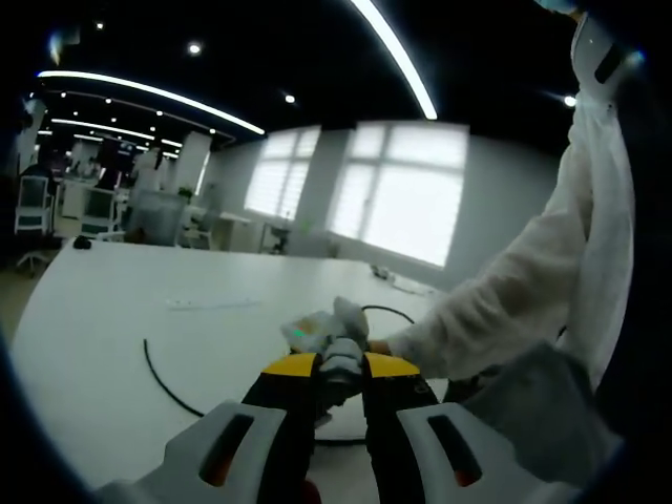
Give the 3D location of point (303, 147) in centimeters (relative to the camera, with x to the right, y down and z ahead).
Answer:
(-59.1, -183.0, 344.9)

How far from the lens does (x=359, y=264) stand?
6.927 ft

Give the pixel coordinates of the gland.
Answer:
(341,358)

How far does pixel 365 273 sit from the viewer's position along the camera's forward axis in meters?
1.70

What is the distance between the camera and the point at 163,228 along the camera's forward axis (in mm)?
1093

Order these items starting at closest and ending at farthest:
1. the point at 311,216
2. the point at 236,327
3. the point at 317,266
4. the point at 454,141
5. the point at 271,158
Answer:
the point at 236,327
the point at 317,266
the point at 454,141
the point at 311,216
the point at 271,158

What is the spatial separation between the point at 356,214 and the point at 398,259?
0.82 meters

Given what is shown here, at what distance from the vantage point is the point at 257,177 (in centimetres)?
406.6

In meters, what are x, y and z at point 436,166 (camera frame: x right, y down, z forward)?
(1.152, -1.049, 2.308)

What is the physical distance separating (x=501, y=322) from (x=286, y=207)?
3.66m

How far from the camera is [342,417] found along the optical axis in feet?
0.95

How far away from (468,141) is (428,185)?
77.9cm

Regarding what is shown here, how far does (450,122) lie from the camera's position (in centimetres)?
216.8

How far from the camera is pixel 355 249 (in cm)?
288.5

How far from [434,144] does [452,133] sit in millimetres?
284

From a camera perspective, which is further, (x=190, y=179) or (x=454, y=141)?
(x=190, y=179)

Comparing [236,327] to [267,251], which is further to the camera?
[267,251]

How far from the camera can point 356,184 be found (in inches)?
114.05
